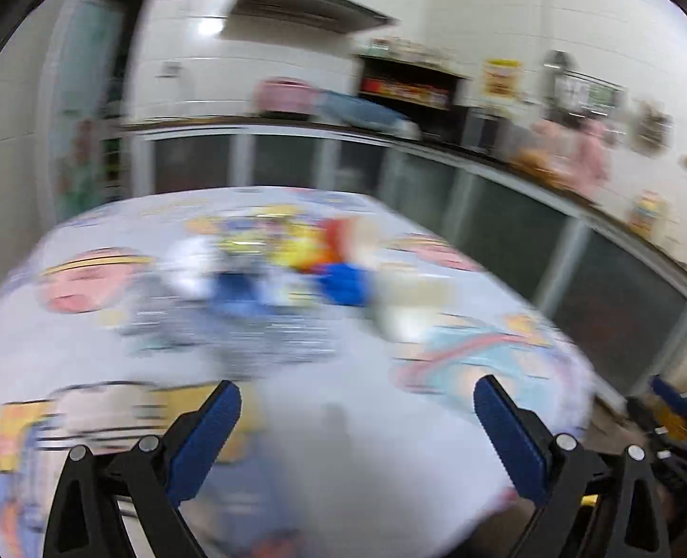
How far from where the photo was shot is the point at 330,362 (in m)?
0.232

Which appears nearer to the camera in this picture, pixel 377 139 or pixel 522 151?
pixel 522 151

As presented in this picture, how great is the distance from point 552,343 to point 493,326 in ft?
0.333

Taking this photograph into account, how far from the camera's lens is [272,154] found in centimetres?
133.3

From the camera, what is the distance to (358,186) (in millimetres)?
1717

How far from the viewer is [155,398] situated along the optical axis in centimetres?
16.6

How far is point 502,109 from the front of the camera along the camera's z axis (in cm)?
127.6

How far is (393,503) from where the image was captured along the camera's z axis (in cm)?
13.4

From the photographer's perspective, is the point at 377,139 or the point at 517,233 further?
the point at 377,139

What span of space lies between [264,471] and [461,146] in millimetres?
1640

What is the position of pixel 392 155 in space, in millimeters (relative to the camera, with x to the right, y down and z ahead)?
(292, -759, 1660)

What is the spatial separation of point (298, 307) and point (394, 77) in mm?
2369

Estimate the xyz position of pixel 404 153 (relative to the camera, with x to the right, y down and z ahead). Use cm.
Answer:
(35.3, -75.0, 159.9)

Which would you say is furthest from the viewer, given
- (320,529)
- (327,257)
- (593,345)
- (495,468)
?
(593,345)

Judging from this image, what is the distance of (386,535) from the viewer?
0.379ft

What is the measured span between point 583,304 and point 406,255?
94.5cm

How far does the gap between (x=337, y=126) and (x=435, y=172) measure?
0.582 meters

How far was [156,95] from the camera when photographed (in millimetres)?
1233

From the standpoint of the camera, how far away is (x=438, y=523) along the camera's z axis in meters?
0.122

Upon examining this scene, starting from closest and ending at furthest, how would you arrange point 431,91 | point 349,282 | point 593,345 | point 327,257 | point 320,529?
point 320,529 < point 349,282 < point 327,257 < point 593,345 < point 431,91

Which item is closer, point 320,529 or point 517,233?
point 320,529

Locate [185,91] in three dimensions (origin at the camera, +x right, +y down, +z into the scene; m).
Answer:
(-0.975, -1.167, 1.324)

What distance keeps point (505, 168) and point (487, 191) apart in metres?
0.148
